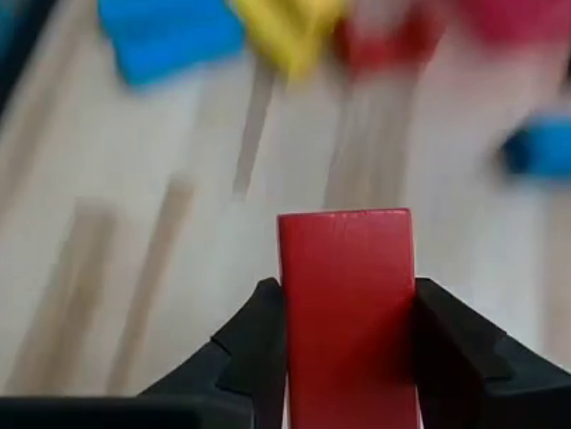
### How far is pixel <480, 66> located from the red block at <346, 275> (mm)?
About 278 mm

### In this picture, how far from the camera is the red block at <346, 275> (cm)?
About 9.4 cm

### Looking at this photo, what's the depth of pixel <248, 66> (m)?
About 0.289 m

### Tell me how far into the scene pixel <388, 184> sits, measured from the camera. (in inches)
About 10.7 in

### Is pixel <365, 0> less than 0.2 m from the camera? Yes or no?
No

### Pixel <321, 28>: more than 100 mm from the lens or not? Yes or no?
Yes

